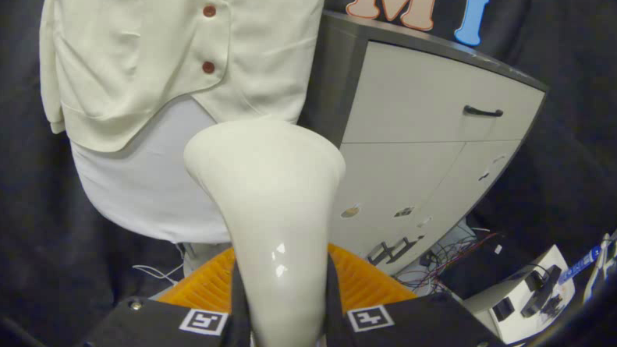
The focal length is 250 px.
(1) Please report the distance between the lens and the grey-topped cabinet at pixel 432,141.
A. 1.8 inches B. 3.5 inches C. 6.8 inches D. 13.3 inches
Solution: D
(2) From the camera's point of view, which is nearer: pixel 370,13 or pixel 398,122?
A. pixel 398,122 B. pixel 370,13
Solution: A
(3) Along the viewing direction, how far away is pixel 393,59?
A. 14.3 inches B. 8.9 inches
Solution: B
(4) Depth comparison between pixel 381,178 and pixel 490,200: which is farther?
A. pixel 381,178 B. pixel 490,200
Solution: B
(5) Give the 3D distance separating pixel 104,145 and the grey-topped cabinet at pixel 432,141.
A. 9.3 inches B. 18.3 inches
Solution: B
(6) Measure pixel 381,178 to pixel 393,59, straight line.
A. 8.1 inches B. 12.5 inches C. 19.3 inches D. 5.2 inches
Solution: A
(7) What's the camera depth reading for pixel 423,259?
A. 77.0 inches B. 47.3 inches
Solution: B
(8) Depth reading at pixel 104,145?
A. 10.0 inches B. 35.3 inches C. 66.4 inches D. 18.8 inches
Solution: A
